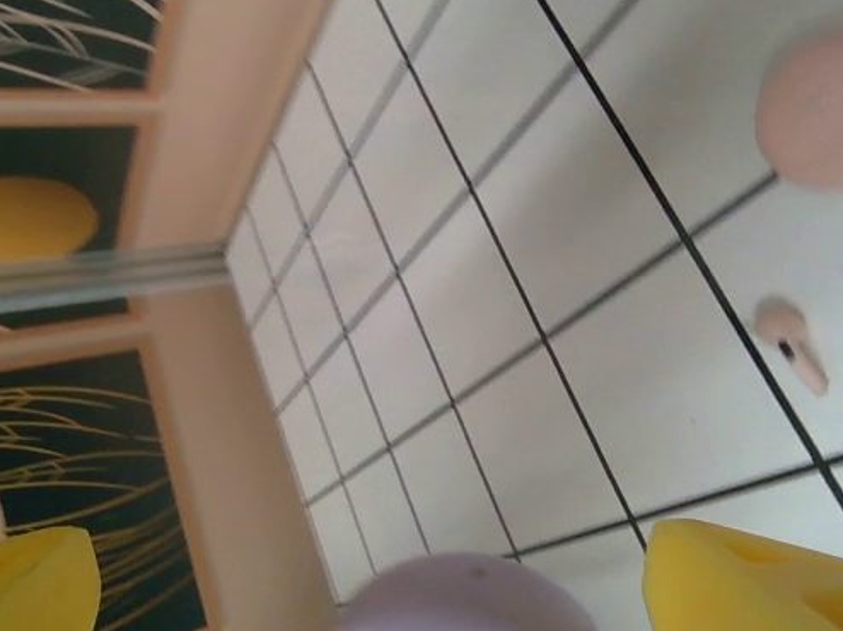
1. how much do i slide the jaws over and up or down so they're lined up on the smooth pink case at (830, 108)
1: 6 inches right / 1 inch down 2: 6 inches left / 1 inch down 3: 6 inches left / 1 inch up 4: 6 inches right / 1 inch up
4
2. Which way must you shift to be aligned with the pink earbud: left or right?
1: right 2: left
1
3. Going 4 inches along the direction the fingers point: short of the smooth pink case still?
1: No 2: Yes
2
